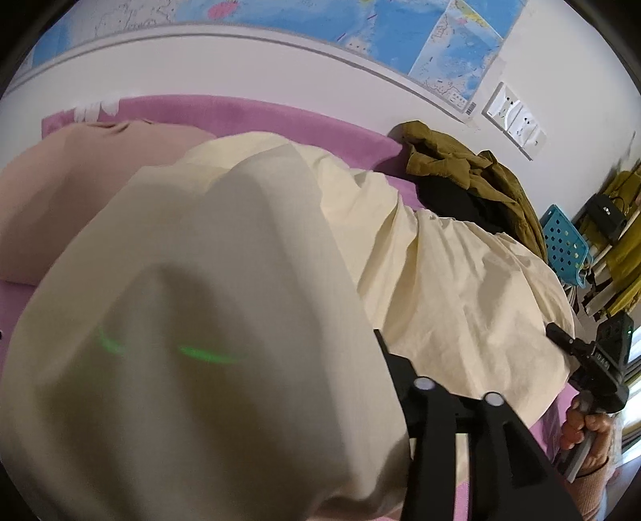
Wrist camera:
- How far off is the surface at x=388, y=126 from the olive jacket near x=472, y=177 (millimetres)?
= 161
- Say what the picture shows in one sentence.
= The picture shows a cream cloth being handled on a purple bed, with black gripper devices in view and a map on the wall behind.
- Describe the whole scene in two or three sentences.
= A large cream-coloured cloth is bunched up over a bed with purple bedding, with a pinkish pillow to the left and olive and black clothing piled behind it. A map hangs on the white wall above, next to a row of power sockets, and a blue perforated basket is on the right. A black gripper reaches in from the bottom, and a person's hand holds another black device at the right edge.
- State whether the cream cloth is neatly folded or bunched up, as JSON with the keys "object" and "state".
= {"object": "cream cloth", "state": "bunched up"}
